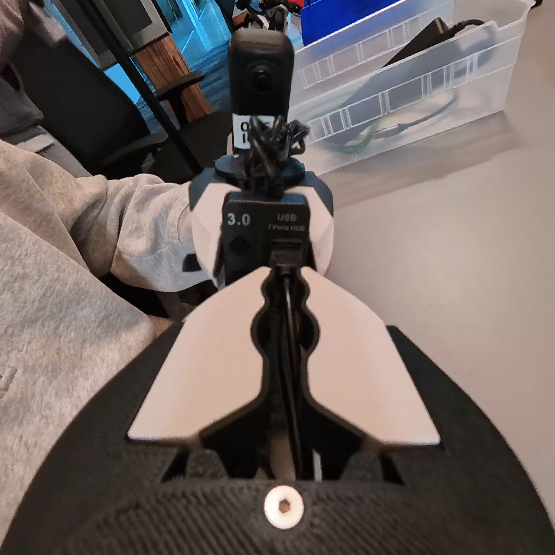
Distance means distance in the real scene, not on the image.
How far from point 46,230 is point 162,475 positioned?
0.337 m

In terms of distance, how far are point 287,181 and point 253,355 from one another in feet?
0.597

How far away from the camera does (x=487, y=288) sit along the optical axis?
0.250 metres

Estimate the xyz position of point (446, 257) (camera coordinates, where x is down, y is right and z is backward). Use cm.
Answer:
(-1.7, 15.5, -28.3)

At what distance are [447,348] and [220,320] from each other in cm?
20.3

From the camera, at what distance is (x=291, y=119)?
386 millimetres

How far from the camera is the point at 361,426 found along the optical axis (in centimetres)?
6.6

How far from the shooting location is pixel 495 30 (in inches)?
12.42

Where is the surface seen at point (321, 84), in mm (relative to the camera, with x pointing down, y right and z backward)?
(-320, 74, -536)

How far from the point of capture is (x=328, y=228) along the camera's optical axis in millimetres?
194

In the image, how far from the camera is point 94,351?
269 millimetres

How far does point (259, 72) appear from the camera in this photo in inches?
8.85

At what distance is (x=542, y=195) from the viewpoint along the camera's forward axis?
284 millimetres

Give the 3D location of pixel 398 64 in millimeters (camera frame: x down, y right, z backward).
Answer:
(-223, 128, -337)

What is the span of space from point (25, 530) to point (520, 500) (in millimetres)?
83

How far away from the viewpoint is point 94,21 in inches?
24.09
